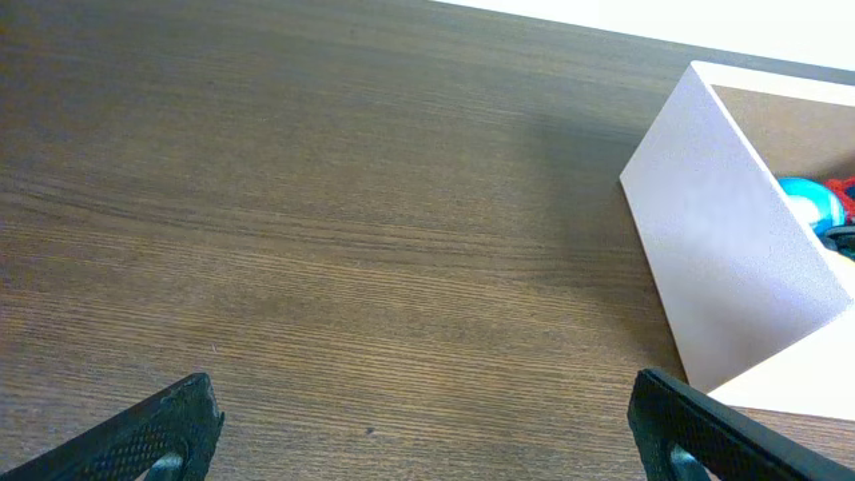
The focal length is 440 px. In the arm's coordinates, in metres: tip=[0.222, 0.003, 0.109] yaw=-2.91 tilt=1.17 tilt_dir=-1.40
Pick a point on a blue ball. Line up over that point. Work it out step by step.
Blue ball: at (815, 202)
Going straight down, the gripper lands: below the picture
Gap right in the picture ≈ 0.258 m
Gap up in the picture ≈ 0.161 m
Picture right, in the arm's axes = (cos(yaw), sin(yaw)) = (cos(-2.91), sin(-2.91)) = (-0.973, -0.230)
Picture up, in the arm's axes = (-sin(yaw), cos(yaw)) = (0.230, -0.973)
Move = gap right · picture right + gap up · picture up = 0.258 · (-0.973, -0.230) + 0.161 · (0.230, -0.973) = (-0.214, -0.216) m
Target = tip + move = (0.222, 0.003) + (-0.214, -0.216) = (0.008, -0.213) m
Length of the move = √((-0.214)² + (-0.216)²) = 0.304 m
Lined up already (within 0.02 m)? 0.304 ≥ 0.02, so no
